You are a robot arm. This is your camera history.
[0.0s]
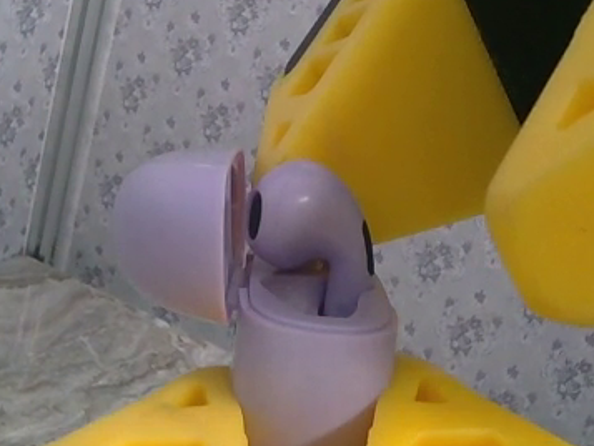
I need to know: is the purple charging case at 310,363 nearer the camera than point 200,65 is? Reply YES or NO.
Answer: YES
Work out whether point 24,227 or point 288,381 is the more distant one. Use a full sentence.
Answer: Between point 288,381 and point 24,227, the one that lies farther from the camera is point 24,227.
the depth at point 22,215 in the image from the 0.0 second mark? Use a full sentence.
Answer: From the lens, point 22,215 in the image from the 0.0 second mark is about 83.2 centimeters away.
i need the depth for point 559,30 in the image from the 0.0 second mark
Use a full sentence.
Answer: The camera is separated from point 559,30 in the image from the 0.0 second mark by 13.2 centimeters.
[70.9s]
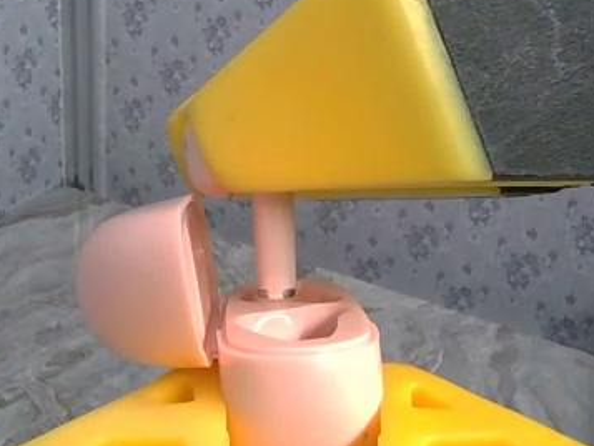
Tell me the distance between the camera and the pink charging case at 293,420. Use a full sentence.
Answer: The pink charging case at 293,420 sits 7.5 centimeters from the camera.
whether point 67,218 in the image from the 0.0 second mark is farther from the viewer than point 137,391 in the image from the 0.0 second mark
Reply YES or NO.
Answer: YES
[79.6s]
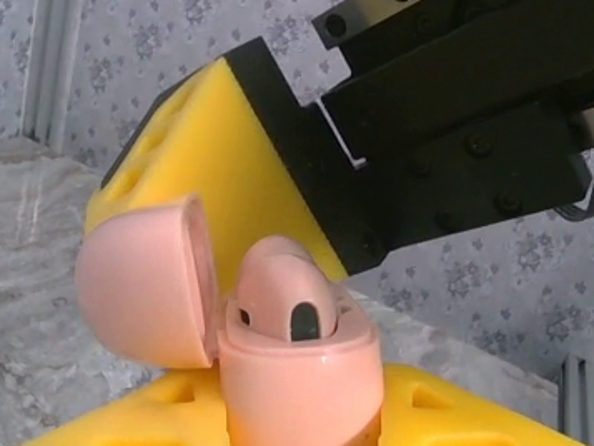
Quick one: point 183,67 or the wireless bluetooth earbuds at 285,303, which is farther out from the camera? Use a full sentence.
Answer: Of the wireless bluetooth earbuds at 285,303 and point 183,67, the more distant from the viewpoint is point 183,67.
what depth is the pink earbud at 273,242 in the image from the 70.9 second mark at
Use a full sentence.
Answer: The distance between the lens and the pink earbud at 273,242 in the image from the 70.9 second mark is 9.2 centimeters.
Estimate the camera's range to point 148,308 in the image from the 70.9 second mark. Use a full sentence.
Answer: From where the picture was taken, point 148,308 in the image from the 70.9 second mark is about 8.0 centimeters away.
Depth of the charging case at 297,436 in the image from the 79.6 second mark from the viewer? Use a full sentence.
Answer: Seen from the camera, the charging case at 297,436 in the image from the 79.6 second mark lies at a depth of 7.5 centimeters.
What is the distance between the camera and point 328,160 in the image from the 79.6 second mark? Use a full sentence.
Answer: Relative to the camera, point 328,160 in the image from the 79.6 second mark sits at a depth of 15.9 centimeters.
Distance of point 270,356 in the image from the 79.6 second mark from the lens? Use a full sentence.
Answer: The range from the camera to point 270,356 in the image from the 79.6 second mark is 7.5 centimeters.
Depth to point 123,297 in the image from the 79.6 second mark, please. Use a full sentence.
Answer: As far as I can tell, point 123,297 in the image from the 79.6 second mark is 8.0 centimeters from the camera.
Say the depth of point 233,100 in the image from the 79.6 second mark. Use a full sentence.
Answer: Seen from the camera, point 233,100 in the image from the 79.6 second mark lies at a depth of 13.9 centimeters.
